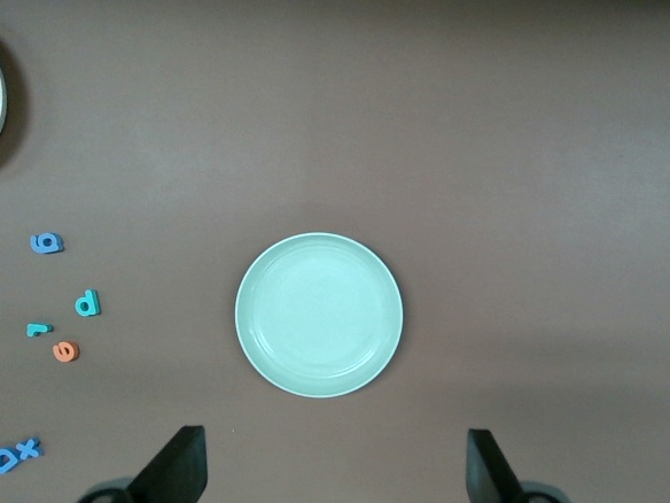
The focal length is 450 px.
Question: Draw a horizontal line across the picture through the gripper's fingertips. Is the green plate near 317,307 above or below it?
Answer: above

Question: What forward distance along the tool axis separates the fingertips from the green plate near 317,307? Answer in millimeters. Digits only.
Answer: 384

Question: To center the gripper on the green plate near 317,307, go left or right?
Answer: left

